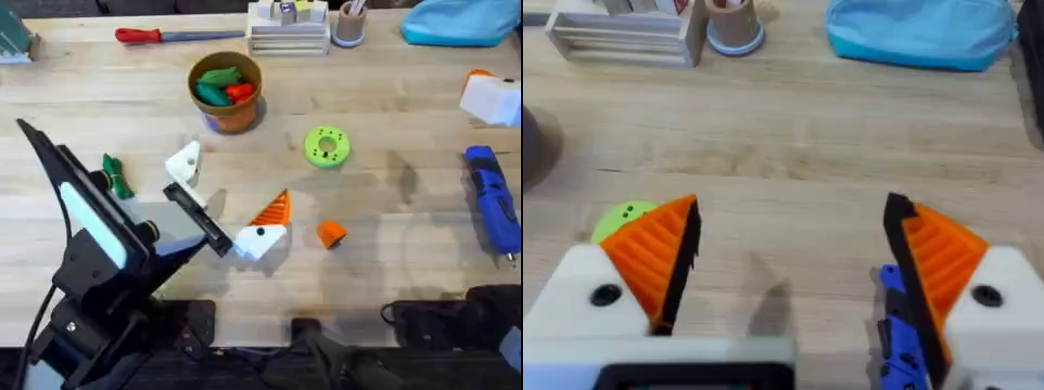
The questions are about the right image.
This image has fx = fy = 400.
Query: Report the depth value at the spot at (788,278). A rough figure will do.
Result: 0.43 meters
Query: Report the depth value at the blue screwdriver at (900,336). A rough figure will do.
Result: 0.37 meters
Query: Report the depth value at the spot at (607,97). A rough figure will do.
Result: 0.52 meters
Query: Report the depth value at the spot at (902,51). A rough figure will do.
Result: 0.51 meters
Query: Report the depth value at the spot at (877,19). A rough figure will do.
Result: 0.50 meters
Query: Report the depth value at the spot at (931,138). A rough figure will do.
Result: 0.49 meters
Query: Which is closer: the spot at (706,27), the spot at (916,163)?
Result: The spot at (916,163)
